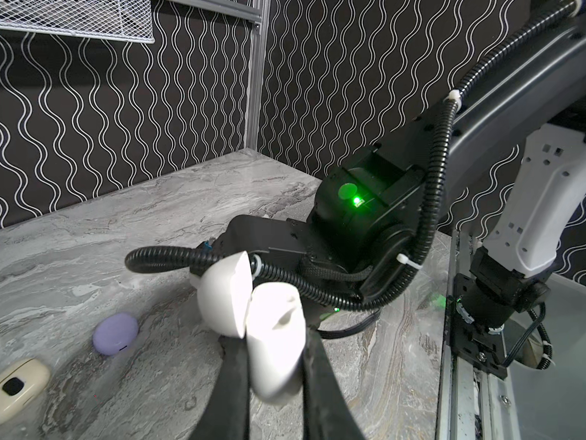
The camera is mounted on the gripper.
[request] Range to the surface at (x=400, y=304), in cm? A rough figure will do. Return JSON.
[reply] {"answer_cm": 47}
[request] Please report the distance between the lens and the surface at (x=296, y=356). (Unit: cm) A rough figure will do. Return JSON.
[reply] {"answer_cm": 8}
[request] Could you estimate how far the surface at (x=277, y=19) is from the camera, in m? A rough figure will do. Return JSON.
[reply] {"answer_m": 0.75}
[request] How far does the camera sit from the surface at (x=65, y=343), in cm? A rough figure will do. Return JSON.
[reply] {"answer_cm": 31}
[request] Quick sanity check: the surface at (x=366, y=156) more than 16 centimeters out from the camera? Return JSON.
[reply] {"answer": true}
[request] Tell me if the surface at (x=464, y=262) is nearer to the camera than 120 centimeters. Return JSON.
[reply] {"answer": true}
